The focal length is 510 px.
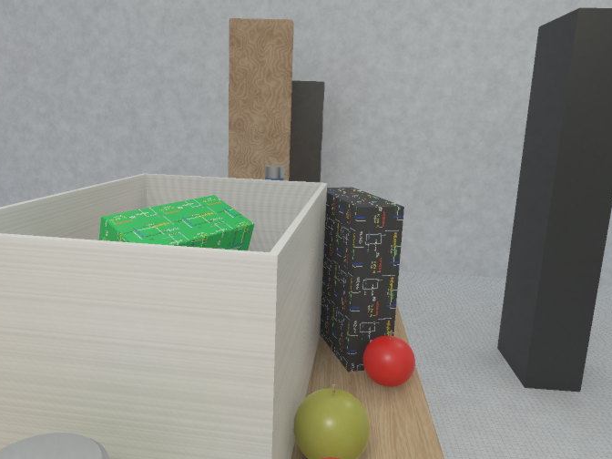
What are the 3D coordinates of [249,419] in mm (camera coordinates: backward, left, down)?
(-343, 38, 128)

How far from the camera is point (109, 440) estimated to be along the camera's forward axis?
0.361 meters

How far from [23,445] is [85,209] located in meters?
0.312

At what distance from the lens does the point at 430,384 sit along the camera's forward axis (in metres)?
2.053

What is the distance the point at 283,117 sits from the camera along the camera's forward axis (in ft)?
7.634

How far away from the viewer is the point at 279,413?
0.369 meters

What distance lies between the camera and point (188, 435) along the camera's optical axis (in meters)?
0.352

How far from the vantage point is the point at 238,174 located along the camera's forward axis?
239.6 cm

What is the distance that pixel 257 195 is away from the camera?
0.695m

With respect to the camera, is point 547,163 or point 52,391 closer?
point 52,391

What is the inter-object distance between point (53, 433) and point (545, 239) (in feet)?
6.343

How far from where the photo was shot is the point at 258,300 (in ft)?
1.065

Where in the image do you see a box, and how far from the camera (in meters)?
(359,271), 0.603 meters

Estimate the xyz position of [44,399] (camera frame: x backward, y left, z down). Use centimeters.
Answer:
(-36.1, 18.8, 12.2)

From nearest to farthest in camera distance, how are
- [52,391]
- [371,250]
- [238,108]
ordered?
[52,391]
[371,250]
[238,108]

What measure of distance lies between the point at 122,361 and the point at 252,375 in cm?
9.1

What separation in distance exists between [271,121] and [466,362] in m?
1.386
